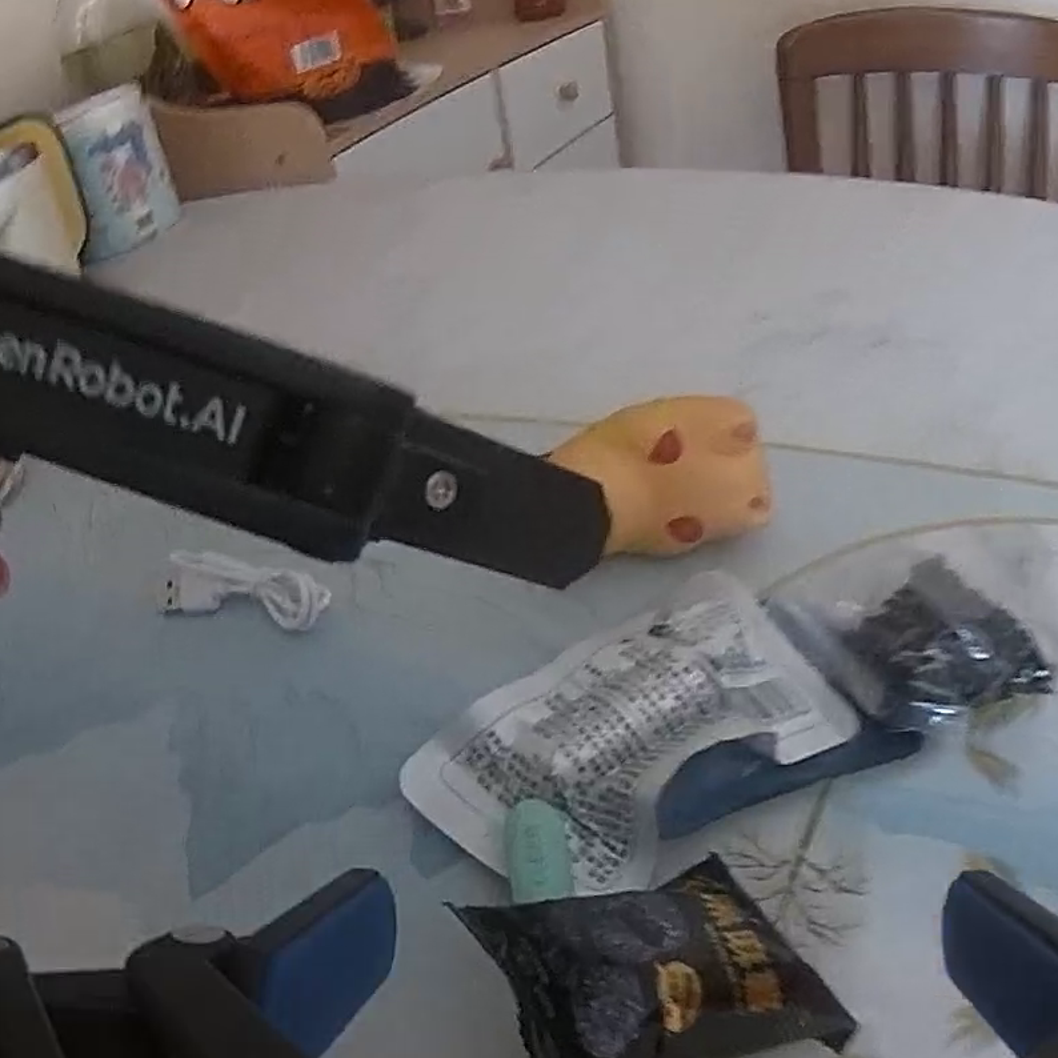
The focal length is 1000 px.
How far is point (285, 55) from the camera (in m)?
0.661
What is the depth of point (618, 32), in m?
1.086
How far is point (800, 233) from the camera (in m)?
0.503
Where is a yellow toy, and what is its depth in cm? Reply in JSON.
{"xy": [684, 472], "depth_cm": 29.2}
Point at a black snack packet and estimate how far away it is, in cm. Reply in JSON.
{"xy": [662, 984], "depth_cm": 17.7}
